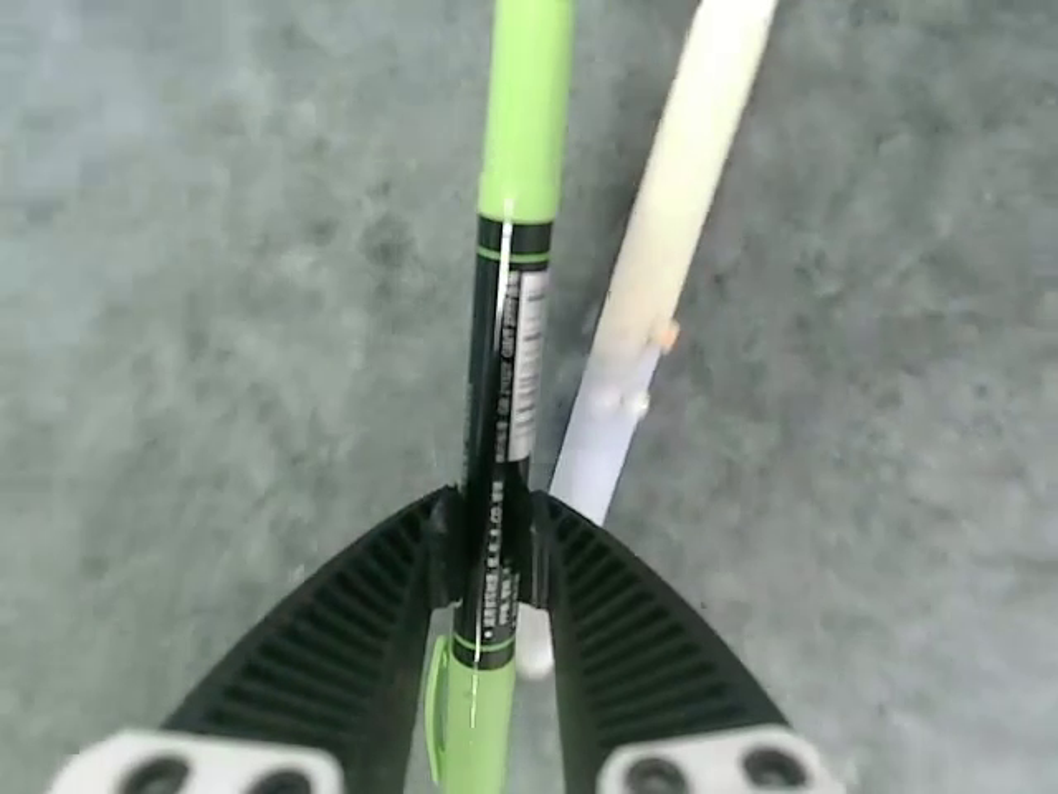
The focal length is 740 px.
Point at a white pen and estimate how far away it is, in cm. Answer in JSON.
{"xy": [662, 282], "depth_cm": 13.3}
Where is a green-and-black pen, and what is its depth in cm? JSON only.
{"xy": [509, 399], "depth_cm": 11.6}
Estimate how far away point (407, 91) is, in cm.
13.0
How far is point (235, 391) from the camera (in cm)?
14.6
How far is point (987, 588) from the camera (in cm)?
16.8
